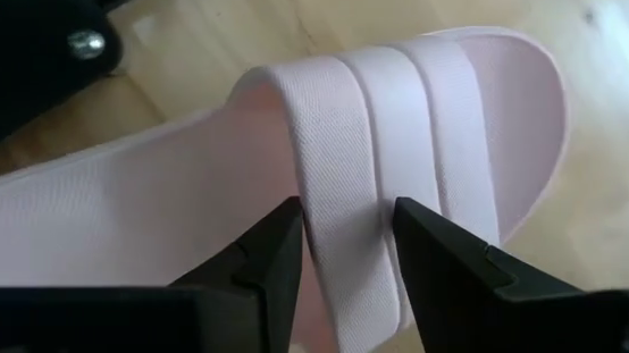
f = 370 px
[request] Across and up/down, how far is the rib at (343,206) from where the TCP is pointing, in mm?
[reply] left by 4, then up by 5
